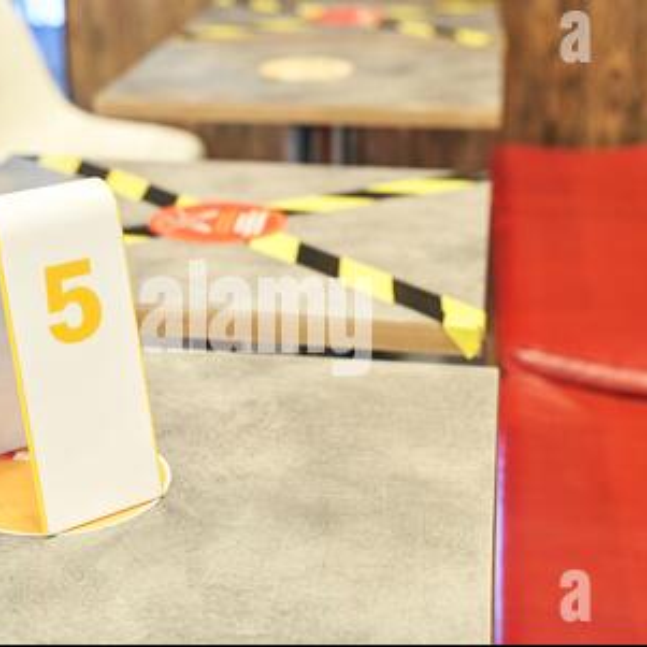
The camera is separated from the yellow base of sign by 3.9 ft.
The wooden table at (349, 233) sits 5.5 ft from the camera.
Seen from the camera, the table number stand lies at a depth of 3.8 ft.
Point (413, 112) is at a depth of 6.9 ft.
